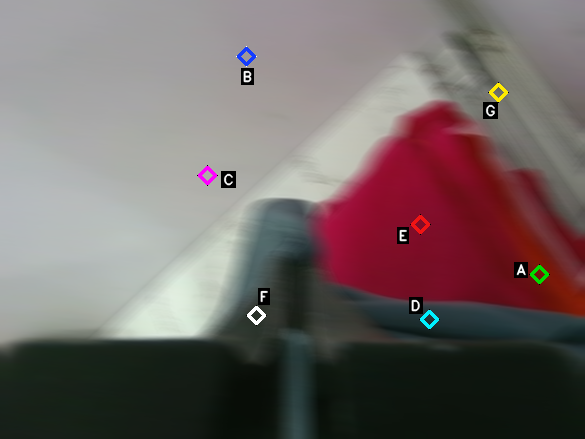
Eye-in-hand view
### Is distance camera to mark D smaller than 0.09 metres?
No.

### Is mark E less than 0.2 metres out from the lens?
No.

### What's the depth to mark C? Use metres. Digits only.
0.558

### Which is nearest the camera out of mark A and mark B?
mark A

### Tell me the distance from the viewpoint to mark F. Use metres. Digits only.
0.095

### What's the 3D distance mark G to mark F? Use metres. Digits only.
0.431

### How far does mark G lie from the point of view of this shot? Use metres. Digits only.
0.426

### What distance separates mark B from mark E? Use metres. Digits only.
0.241

